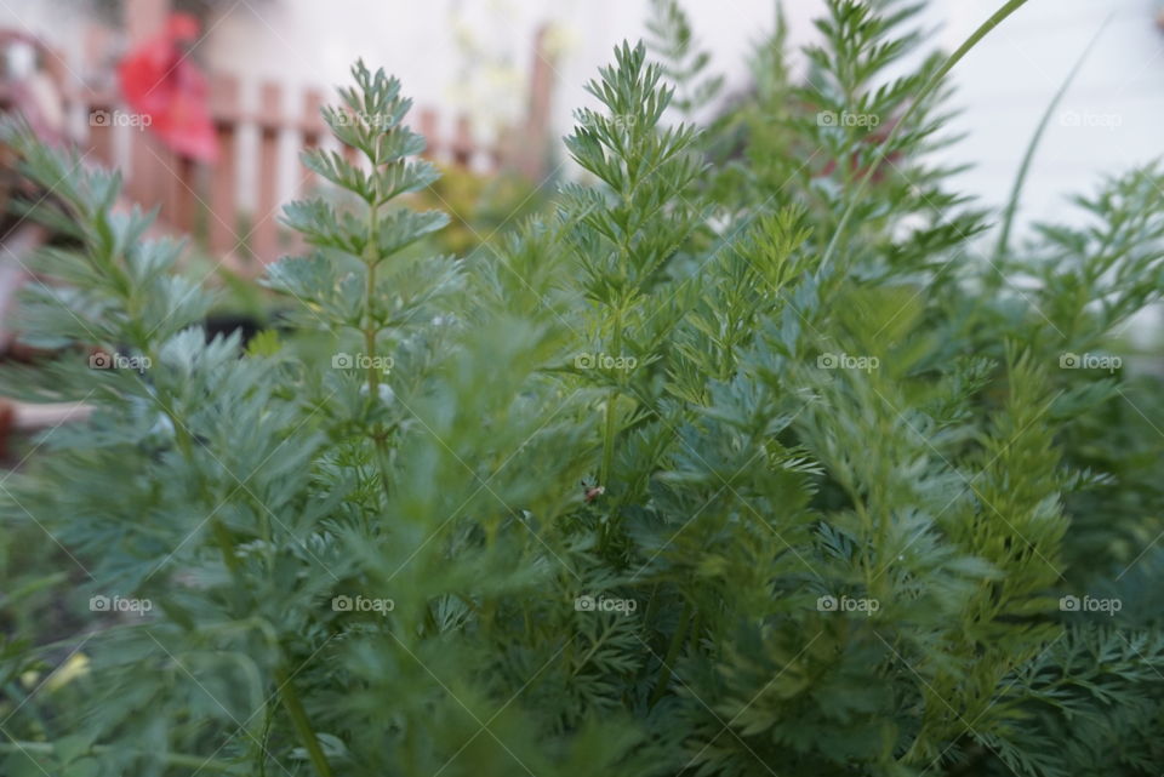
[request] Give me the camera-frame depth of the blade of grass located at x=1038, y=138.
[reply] 56.3 cm
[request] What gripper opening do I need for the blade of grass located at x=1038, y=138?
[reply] 0.5 cm
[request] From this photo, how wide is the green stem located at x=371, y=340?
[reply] 0.4 cm
